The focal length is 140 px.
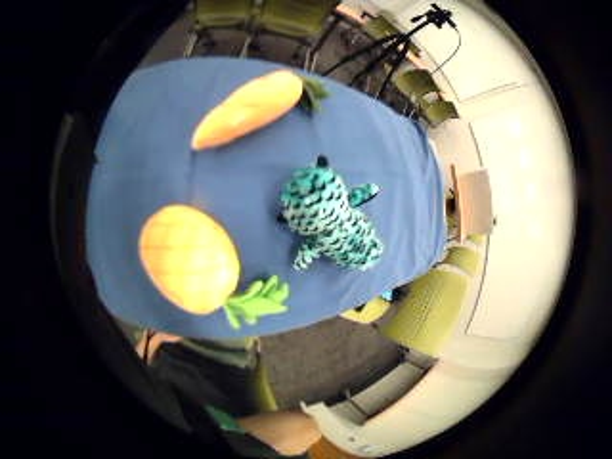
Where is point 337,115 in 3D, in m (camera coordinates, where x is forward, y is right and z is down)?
(0.230, 0.050, -0.197)

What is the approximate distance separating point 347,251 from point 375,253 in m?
0.043

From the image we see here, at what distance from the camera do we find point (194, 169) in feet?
0.447

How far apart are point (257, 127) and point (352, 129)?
182 millimetres

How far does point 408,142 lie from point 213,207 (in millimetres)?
489

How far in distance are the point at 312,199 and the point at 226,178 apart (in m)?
0.111

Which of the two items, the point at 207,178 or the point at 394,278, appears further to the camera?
the point at 394,278

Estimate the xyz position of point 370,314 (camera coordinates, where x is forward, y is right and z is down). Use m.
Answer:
(0.688, 0.336, 0.531)

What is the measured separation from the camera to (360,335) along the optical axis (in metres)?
1.260

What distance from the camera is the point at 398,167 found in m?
0.298

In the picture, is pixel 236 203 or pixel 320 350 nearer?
pixel 236 203

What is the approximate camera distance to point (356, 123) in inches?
9.78

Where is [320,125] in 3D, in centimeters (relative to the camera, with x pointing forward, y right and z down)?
(21.3, 1.6, -16.0)

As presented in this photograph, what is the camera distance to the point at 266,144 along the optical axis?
0.581ft

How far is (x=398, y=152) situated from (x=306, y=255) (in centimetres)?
34.0

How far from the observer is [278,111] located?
15.5 centimetres

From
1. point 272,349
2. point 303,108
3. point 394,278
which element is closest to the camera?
point 303,108

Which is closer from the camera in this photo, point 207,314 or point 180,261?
point 180,261

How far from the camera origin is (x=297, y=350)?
3.283 feet

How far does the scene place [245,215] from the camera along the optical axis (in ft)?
0.539

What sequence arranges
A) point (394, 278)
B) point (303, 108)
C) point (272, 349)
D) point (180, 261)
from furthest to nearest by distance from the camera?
point (272, 349)
point (394, 278)
point (303, 108)
point (180, 261)

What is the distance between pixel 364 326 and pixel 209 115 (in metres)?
1.843

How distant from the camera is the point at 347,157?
0.233 m
